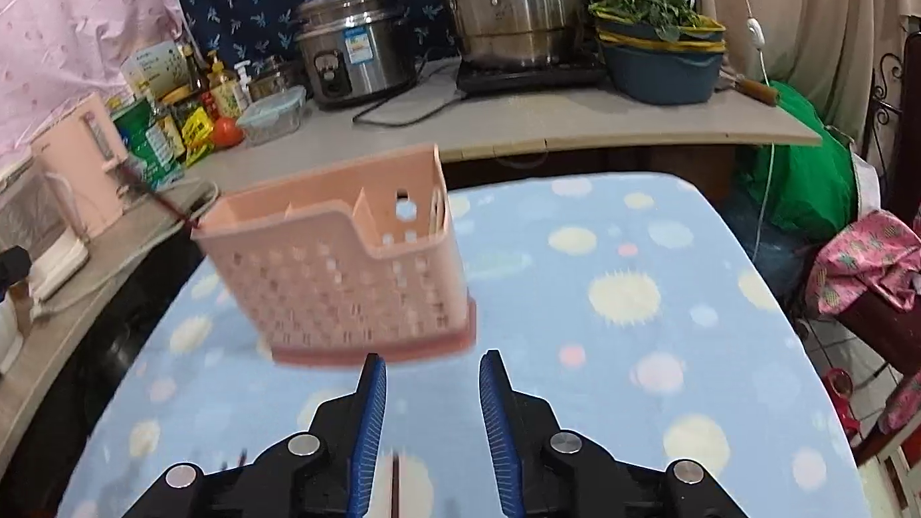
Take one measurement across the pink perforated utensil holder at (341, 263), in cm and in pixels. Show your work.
Physical size ≈ 15.7 cm
Edge pixels: (310, 171), (356, 364)
Size in pixels = √((356 - 310)² + (364 - 171)²) = 198 px
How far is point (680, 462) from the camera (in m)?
0.064
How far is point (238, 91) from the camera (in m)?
0.951
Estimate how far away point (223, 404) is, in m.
0.323
